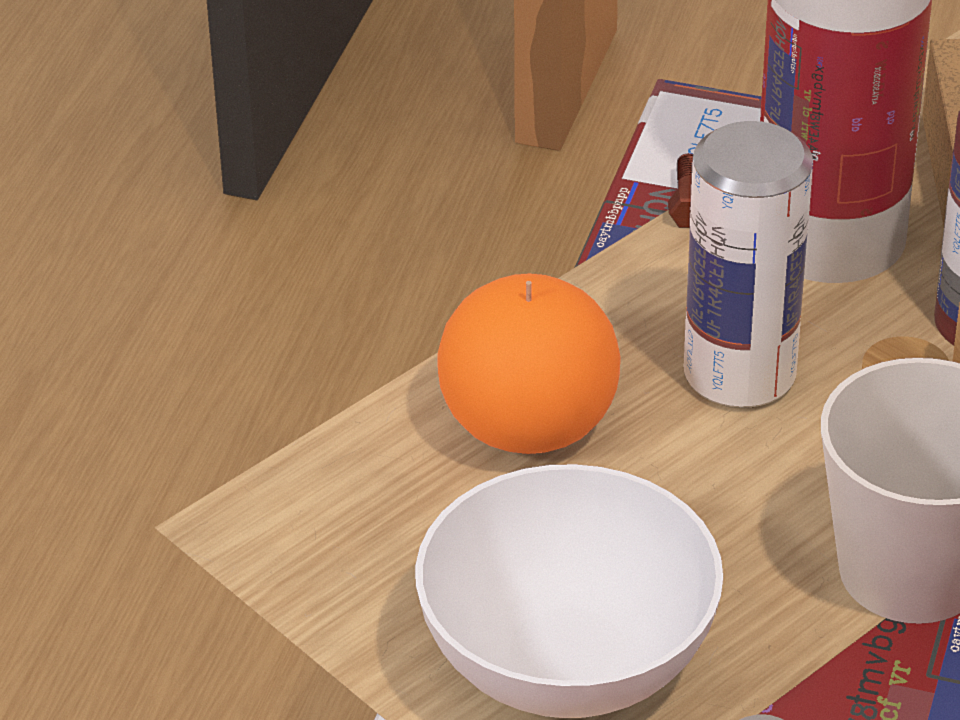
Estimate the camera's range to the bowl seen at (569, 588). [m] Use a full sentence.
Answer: The bowl seen at (569, 588) has a depth from the camera of 1.32 m.
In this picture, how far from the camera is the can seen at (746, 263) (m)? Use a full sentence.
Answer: By my estimate, the can seen at (746, 263) is 1.35 m from the camera.
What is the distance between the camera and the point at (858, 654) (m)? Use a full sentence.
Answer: The point at (858, 654) appears at a camera distance of 1.30 m.
